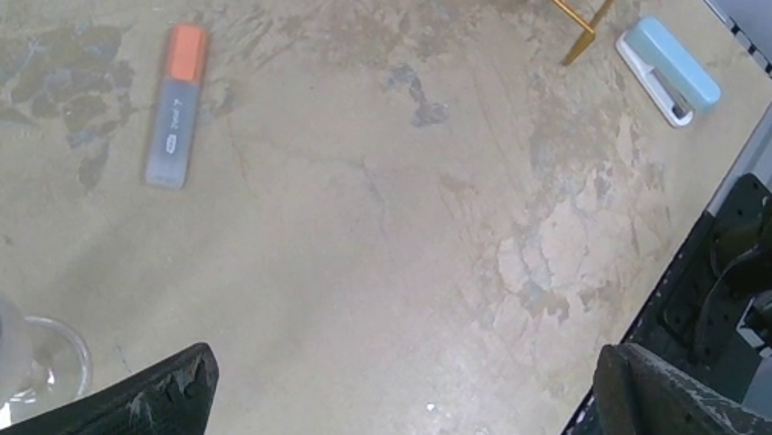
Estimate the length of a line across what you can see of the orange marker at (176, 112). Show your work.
Real size ≈ 11.3 cm
Edge pixels: (164, 185), (192, 26)
Size in the image = √((192 − 164)² + (185 − 26)²) = 161 px
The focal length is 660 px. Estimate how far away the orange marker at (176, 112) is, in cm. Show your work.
Depth = focal length × real size ÷ size in the image = 660 × 11.3 ÷ 161 = 46.3 cm
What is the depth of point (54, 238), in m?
0.402
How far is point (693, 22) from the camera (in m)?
0.688
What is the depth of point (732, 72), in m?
0.694
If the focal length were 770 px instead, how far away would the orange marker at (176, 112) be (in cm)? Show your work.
Depth = focal length × real size ÷ size in the image = 770 × 11.3 ÷ 161 = 54.0 cm
